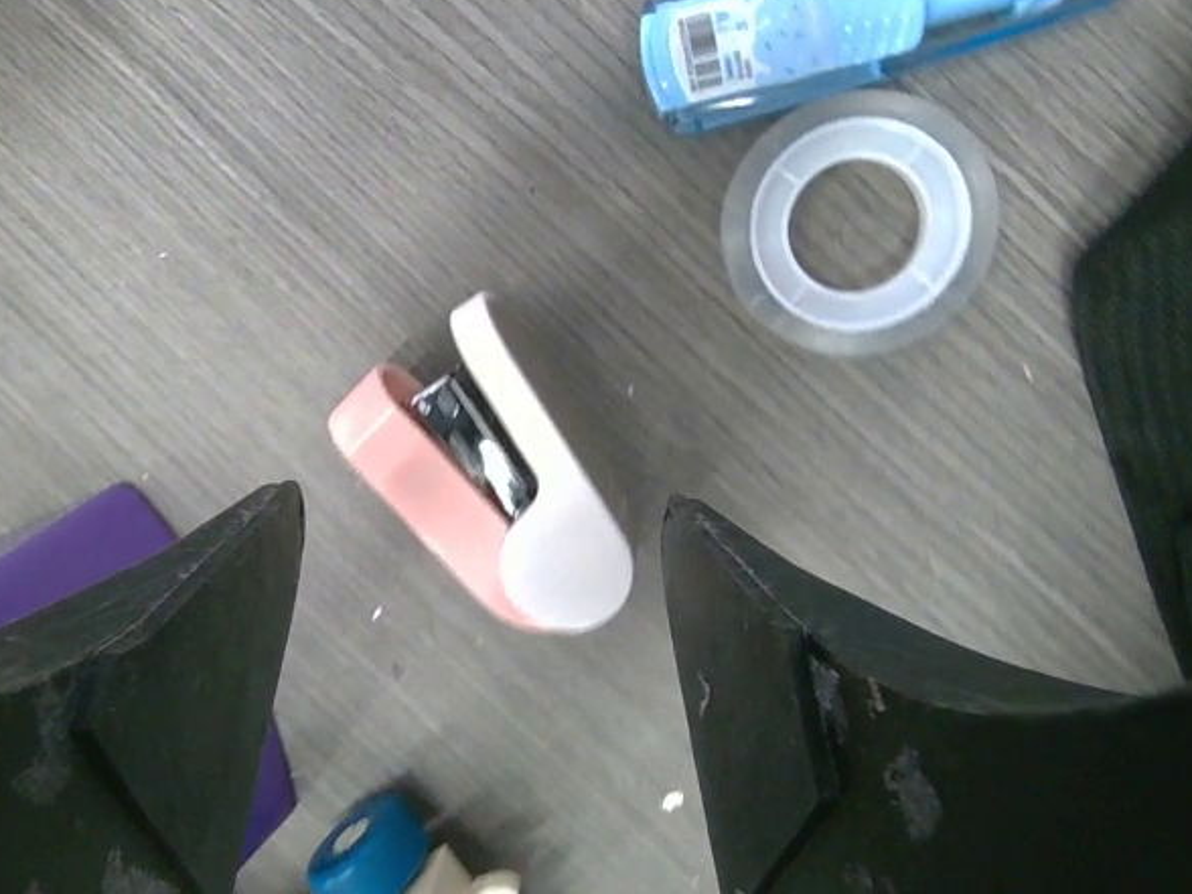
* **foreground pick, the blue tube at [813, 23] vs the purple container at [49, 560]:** The blue tube
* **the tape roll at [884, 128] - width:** 5.0 cm
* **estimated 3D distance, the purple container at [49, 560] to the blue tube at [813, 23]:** 18.1 cm
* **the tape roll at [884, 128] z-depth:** 16.3 cm
